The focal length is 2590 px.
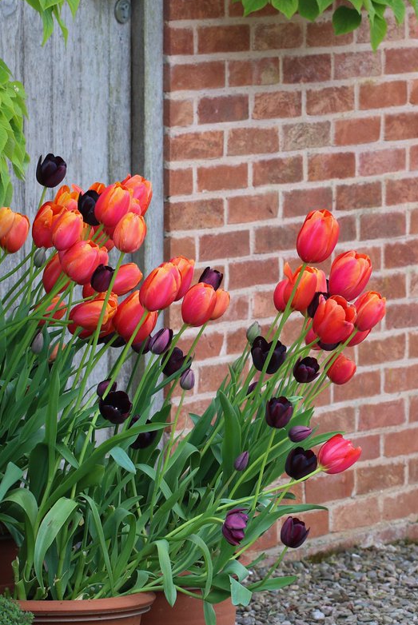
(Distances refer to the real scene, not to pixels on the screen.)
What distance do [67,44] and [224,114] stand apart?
2.00 feet

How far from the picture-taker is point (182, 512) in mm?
5769

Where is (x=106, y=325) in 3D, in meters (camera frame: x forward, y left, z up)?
(5.48, 0.22, -0.03)

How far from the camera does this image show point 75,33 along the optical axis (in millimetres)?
7836

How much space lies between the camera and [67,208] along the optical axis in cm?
547

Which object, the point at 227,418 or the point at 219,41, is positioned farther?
the point at 219,41

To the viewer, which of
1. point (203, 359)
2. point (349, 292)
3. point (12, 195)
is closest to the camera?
point (349, 292)

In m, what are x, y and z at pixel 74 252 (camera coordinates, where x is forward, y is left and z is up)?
(5.22, 0.27, 0.12)

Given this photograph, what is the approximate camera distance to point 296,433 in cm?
535

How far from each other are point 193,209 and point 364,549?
168 cm

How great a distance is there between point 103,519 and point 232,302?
2.68 meters

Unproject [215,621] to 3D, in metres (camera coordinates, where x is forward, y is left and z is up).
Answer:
(5.49, -0.01, -0.65)

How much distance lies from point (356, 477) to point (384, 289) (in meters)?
0.67

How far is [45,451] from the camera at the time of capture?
5.47m

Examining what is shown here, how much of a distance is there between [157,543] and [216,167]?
119 inches

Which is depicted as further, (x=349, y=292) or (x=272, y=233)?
(x=272, y=233)

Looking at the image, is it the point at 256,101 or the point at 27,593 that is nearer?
the point at 27,593

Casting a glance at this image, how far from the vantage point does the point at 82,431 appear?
19.0ft

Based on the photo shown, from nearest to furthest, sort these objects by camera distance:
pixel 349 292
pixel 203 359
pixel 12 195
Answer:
1. pixel 349 292
2. pixel 12 195
3. pixel 203 359

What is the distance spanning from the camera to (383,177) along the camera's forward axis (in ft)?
29.6

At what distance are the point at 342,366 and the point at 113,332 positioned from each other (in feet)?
1.65

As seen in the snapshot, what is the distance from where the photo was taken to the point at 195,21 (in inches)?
315

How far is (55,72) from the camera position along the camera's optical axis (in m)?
7.82
